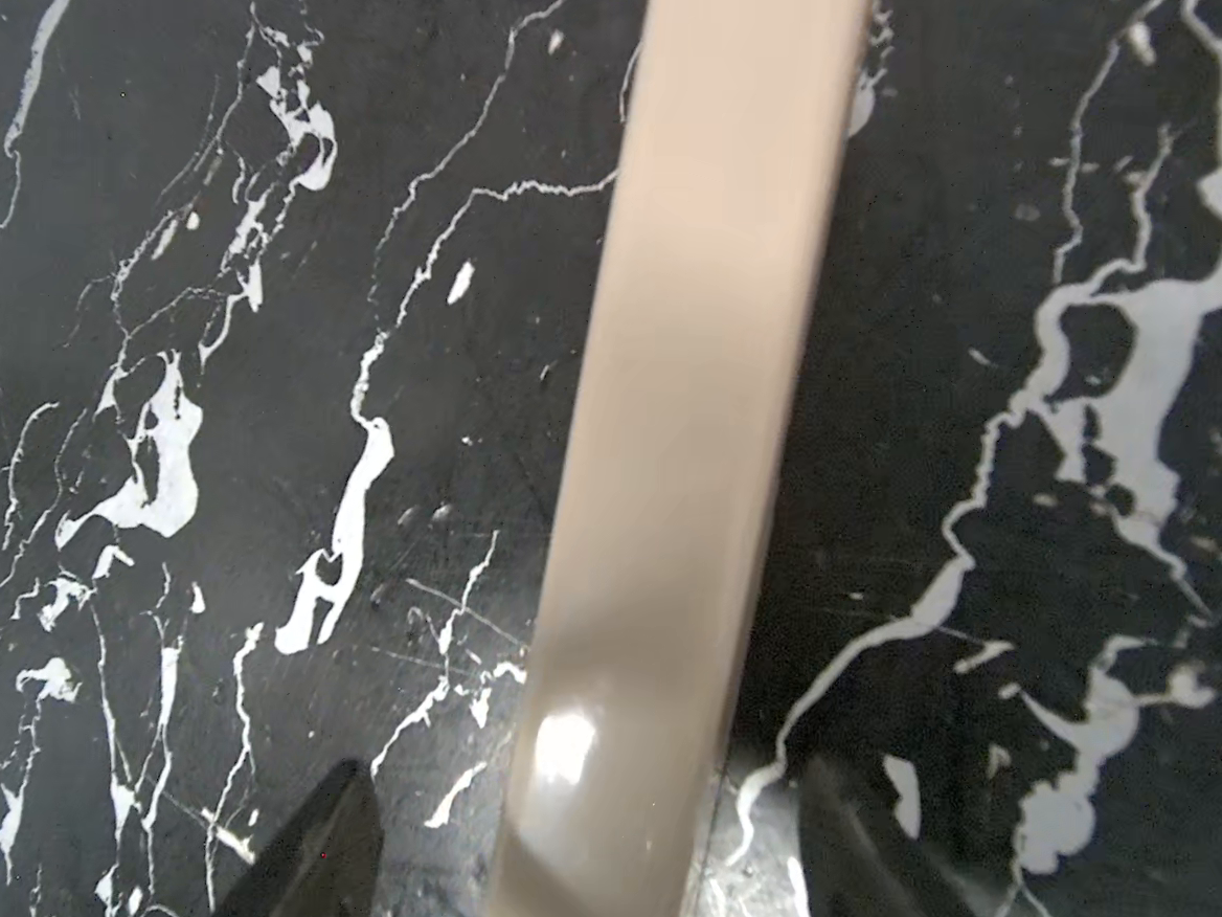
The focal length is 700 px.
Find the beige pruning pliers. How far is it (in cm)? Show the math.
Position in the image: (692, 464)
Edge pixels: (566, 451), (775, 493)
Size in the image = sqrt((775 - 566)^2 + (493 - 451)^2) = 213 px
Physical size: about 2.7 cm
Distance from the camera = focal length * physical size / size in the image = 700 * 2.7 / 213 = 8.9 cm
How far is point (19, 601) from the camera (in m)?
0.177
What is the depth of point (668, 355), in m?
0.088
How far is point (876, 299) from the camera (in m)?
0.111
